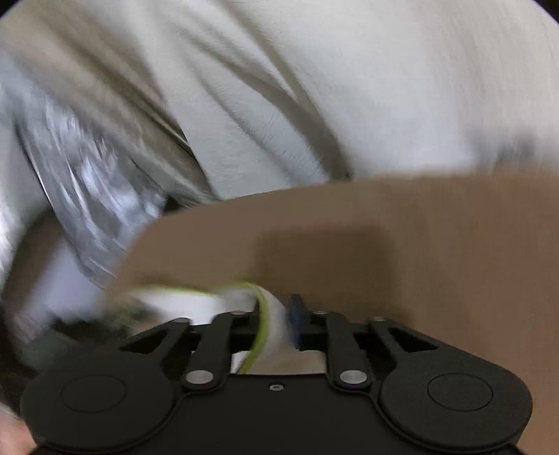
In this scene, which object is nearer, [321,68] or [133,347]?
[133,347]

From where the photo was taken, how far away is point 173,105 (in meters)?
0.475

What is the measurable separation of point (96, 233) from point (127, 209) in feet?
0.468

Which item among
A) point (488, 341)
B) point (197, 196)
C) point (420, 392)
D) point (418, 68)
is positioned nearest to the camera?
point (420, 392)

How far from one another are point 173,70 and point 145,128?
1.363 ft

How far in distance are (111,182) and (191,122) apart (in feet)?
1.518

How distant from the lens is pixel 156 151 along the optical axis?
786 millimetres

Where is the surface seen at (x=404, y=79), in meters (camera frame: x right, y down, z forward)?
(0.159, -0.205, 0.244)

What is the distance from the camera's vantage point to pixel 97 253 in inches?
30.41

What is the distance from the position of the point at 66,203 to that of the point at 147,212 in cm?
31.2

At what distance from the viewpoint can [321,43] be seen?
0.785 feet

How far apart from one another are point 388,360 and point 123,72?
3.304ft

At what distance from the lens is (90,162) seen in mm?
699

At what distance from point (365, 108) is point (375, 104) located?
14 millimetres

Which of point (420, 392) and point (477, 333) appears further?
point (477, 333)

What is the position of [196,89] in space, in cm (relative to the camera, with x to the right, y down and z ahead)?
(-15.3, -31.1, 43.4)

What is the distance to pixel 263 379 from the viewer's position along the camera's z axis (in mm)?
59

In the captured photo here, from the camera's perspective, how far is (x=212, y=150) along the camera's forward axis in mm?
547

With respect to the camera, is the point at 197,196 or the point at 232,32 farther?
the point at 197,196

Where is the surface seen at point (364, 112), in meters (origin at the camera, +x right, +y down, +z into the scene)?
(0.115, -0.172, 0.289)

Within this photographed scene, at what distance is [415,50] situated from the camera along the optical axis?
0.212m

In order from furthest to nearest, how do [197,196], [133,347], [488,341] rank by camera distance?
1. [197,196]
2. [488,341]
3. [133,347]

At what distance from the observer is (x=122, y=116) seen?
26.99 inches
